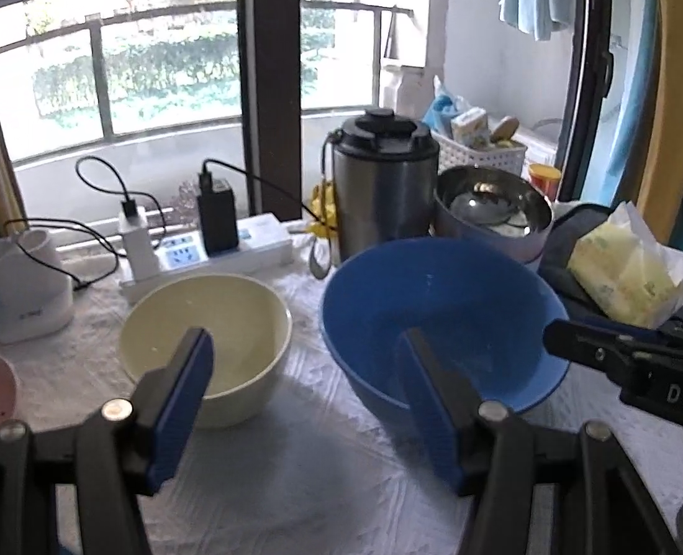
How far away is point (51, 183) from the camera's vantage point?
1.337 m

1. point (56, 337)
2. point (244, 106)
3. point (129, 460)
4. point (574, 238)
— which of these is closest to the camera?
point (129, 460)

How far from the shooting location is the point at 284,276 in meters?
0.388

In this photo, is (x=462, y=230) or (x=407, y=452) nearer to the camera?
(x=407, y=452)

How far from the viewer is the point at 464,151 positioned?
40.1 cm

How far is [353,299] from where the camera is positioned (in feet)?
0.880

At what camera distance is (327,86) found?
6.431 feet

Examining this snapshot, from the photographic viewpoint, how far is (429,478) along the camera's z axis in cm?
22.2

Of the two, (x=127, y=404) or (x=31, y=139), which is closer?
(x=127, y=404)

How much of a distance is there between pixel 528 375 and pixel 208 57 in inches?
63.67

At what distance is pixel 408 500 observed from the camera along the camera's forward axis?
0.689 feet

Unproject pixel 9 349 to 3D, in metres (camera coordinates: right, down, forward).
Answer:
(-0.313, 0.080, 0.256)

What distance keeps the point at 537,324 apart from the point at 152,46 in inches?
64.14

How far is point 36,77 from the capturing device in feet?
3.442

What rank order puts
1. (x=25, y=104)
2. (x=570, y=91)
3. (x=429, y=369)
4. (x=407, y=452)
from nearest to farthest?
(x=429, y=369) < (x=407, y=452) < (x=570, y=91) < (x=25, y=104)

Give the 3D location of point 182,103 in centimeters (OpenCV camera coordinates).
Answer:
(-67.8, -74.5, 141.4)

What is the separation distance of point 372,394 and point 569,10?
171.8cm

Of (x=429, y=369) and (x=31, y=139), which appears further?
(x=31, y=139)

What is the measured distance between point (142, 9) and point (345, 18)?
1.132 m

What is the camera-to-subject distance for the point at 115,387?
257mm

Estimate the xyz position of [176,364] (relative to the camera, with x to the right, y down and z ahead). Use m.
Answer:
(-0.043, 0.024, 0.092)

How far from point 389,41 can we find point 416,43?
16.4 cm

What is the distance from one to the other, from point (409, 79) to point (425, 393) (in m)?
2.187
